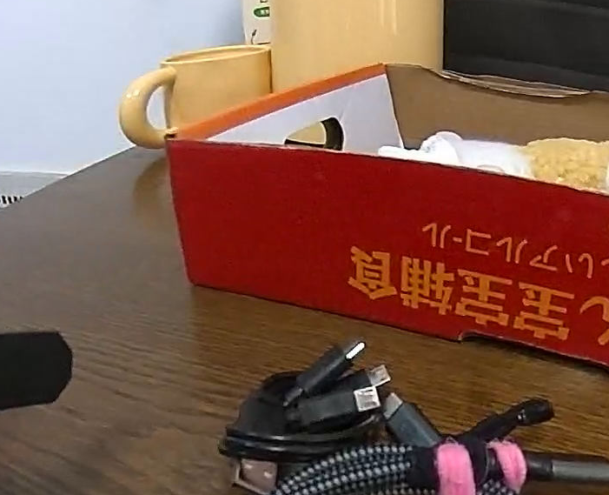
- cardboard box (x, y): [562, 299]
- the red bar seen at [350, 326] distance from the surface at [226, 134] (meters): not in frame
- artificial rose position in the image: not in view
- measured depth of the surface at [551, 439] (meters): 0.185
- depth of the surface at [487, 47] (meters): 0.557
